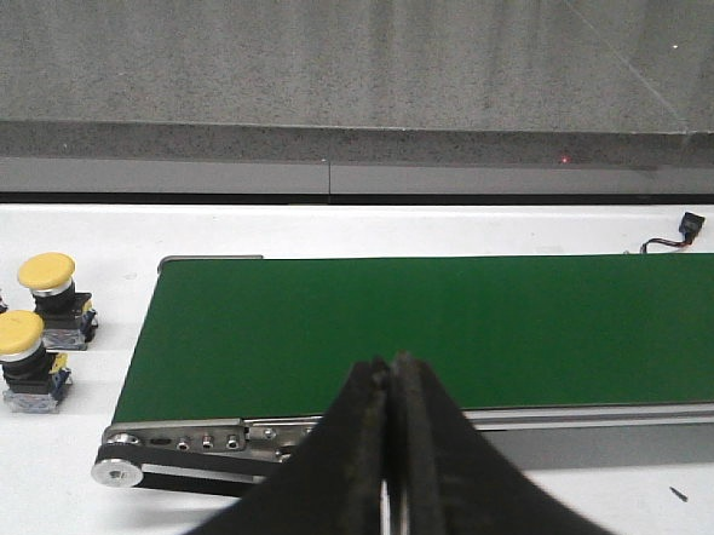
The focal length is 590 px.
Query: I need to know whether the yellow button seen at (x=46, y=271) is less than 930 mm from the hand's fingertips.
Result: Yes
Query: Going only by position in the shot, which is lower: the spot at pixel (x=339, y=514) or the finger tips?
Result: The spot at pixel (x=339, y=514)
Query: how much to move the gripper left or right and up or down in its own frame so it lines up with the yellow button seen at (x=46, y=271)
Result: 244 mm to the left / 85 mm down
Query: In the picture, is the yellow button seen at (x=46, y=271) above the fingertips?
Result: Yes
